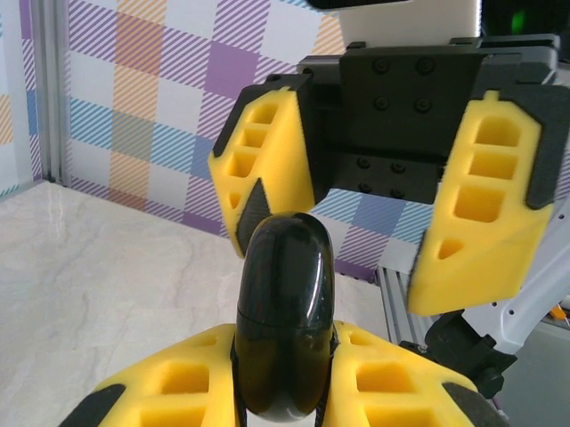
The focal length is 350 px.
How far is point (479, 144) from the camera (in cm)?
9.6
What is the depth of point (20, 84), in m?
0.623
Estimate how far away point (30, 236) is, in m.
0.556
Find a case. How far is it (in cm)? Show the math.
Pixel: (285, 303)
Edges: (237, 315), (333, 315)
Apparent span = 333 − 237 = 96 px
Real span ≈ 1.9 cm
Depth = focal length × real span / apparent span = 350 × 1.9 / 96 = 6.9 cm
